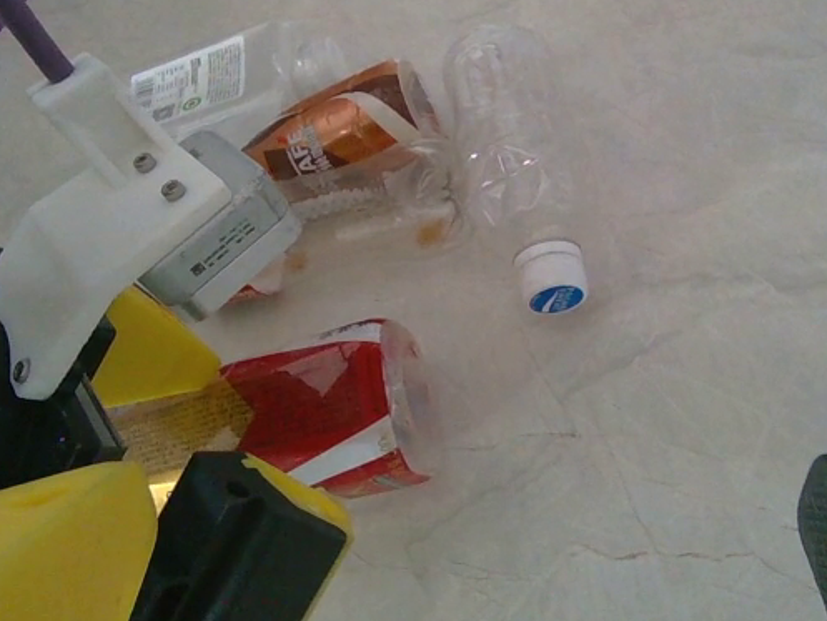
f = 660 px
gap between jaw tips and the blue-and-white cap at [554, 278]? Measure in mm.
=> 197 mm.
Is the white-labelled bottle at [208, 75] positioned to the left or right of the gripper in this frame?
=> Left.
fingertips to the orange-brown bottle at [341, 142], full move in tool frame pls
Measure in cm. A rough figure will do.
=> Left 7 cm / down 3 cm / forward 28 cm.
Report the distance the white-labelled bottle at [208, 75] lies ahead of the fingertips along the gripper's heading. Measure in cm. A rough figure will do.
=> 36 cm.
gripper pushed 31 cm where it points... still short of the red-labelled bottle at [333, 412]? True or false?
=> False.
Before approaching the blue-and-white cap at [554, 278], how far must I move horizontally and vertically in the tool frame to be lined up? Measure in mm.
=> Right 36 mm / down 66 mm.
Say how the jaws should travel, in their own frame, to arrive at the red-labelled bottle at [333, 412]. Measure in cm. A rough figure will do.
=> Left 5 cm / down 10 cm / forward 14 cm.
